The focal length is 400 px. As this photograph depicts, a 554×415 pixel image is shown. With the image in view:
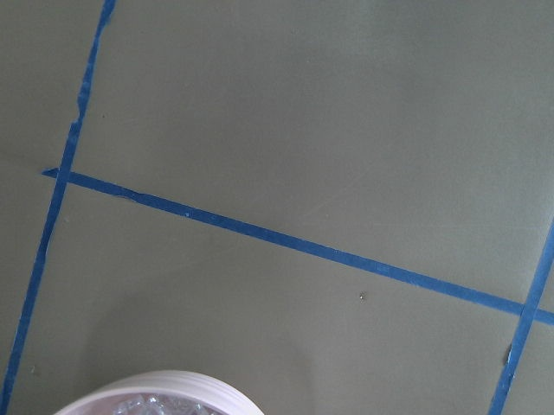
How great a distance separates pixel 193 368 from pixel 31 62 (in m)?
0.29

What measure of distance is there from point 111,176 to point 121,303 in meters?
0.11

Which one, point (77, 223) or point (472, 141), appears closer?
point (472, 141)

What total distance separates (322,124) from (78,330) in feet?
0.89

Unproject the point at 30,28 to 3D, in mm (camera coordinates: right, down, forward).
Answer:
(-211, -152, 339)

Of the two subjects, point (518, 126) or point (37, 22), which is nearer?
point (518, 126)

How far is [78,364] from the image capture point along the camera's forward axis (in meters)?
0.35

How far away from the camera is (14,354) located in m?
0.35

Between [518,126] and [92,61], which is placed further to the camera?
[92,61]

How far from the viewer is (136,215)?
0.34 meters

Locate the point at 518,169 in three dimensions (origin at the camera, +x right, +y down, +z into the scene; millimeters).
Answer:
(190, -29, 315)

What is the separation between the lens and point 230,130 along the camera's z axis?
12.99 inches

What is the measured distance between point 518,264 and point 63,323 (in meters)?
0.38

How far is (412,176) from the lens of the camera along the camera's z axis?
1.054 feet

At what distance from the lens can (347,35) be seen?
0.32 m

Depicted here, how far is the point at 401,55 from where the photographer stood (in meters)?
0.32

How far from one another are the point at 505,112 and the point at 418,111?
0.07 metres

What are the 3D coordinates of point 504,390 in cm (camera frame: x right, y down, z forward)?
(18.3, 14.9, 32.2)

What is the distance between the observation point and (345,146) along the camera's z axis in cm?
32.4

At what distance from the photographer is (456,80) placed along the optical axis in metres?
0.32

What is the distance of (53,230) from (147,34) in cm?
18.5
